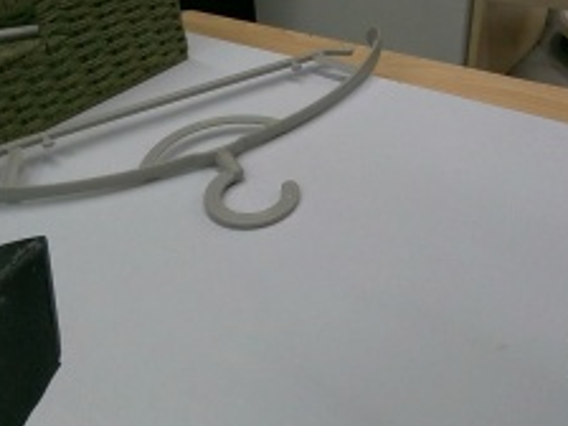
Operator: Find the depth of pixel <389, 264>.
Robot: 31.4 cm.
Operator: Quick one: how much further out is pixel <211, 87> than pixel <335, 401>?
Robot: 24.9 cm.
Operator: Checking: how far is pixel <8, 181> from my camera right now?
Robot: 41.2 cm.
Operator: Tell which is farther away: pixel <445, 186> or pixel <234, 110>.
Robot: Pixel <234, 110>.
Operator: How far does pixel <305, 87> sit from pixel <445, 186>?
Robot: 18.3 cm.
